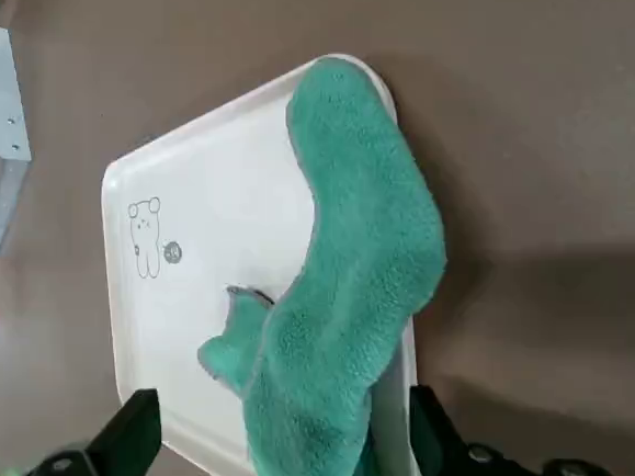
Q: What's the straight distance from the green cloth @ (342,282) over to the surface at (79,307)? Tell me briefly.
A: Roughly 432 millimeters in a straight line.
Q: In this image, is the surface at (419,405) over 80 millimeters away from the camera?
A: yes
